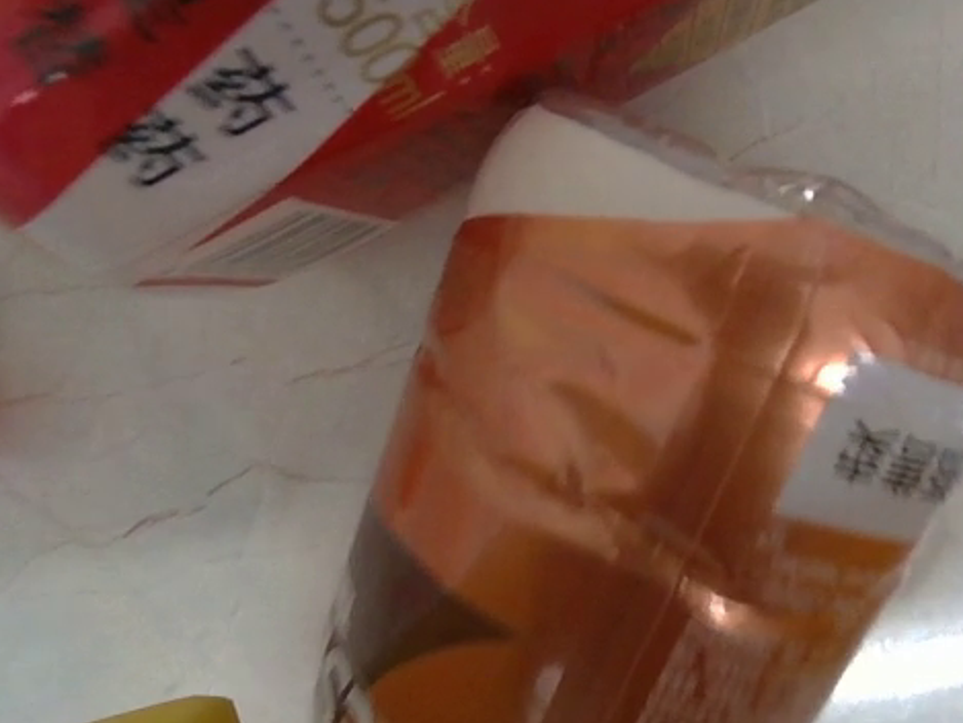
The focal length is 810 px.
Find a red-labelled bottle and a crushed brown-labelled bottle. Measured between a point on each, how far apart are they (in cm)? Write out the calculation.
Red-labelled bottle: at (267, 62), depth ≈ 6.4 cm
Crushed brown-labelled bottle: at (678, 555), depth ≈ 6.4 cm
Gap across the image ≈ 5.1 cm
Depth gap = 6.4 - 6.4 = 0.0 cm
Straight-line distance = √(gap across the image² + depth gap²) = √(5.1² + 0.0²) = 5.1 cm
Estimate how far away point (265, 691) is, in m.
0.141
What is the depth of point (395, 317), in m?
0.127
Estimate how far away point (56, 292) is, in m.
0.131
